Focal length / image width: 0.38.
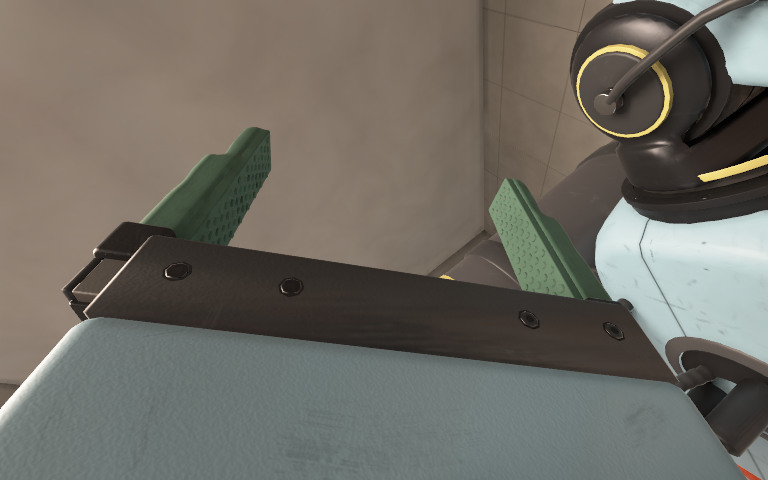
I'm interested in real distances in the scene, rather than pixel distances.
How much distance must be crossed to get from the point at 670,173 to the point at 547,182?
208.9 centimetres

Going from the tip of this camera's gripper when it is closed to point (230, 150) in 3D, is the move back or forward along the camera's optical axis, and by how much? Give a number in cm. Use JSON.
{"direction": "back", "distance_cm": 3.3}

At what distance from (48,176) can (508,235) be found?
1545 millimetres

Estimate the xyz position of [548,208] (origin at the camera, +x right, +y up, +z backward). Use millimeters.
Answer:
(184, 35, -345)

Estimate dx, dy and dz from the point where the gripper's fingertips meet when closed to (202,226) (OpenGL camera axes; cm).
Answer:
(-5.3, -2.8, 6.3)

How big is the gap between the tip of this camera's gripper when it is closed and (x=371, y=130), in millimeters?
1661

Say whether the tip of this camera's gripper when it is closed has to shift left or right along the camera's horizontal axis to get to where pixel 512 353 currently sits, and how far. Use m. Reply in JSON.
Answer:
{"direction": "right", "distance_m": 0.022}

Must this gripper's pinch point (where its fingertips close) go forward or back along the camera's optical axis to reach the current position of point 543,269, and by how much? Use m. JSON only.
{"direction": "back", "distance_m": 0.038}

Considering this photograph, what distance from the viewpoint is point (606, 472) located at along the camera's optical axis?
0.046 m

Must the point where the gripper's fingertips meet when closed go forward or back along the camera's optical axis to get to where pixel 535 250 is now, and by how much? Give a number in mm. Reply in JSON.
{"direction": "back", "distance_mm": 33}

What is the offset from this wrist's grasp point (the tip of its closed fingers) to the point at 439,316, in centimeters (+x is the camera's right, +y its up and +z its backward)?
(0.9, -4.8, 8.7)

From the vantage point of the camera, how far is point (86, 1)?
87.6 cm

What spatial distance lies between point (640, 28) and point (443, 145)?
2.045 m

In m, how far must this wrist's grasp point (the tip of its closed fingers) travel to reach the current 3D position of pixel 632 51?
0.157

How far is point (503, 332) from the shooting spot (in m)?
0.063

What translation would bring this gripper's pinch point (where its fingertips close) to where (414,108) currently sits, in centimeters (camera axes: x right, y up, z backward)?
(17.3, 72.6, -163.0)

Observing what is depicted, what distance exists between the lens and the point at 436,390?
50 mm

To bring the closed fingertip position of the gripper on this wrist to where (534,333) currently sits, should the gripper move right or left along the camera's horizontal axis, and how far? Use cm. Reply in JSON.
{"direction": "right", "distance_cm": 2.9}

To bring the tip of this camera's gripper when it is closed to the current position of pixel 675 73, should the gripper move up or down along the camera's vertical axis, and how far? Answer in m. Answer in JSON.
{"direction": "up", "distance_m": 0.056}

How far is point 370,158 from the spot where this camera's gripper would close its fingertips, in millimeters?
1741
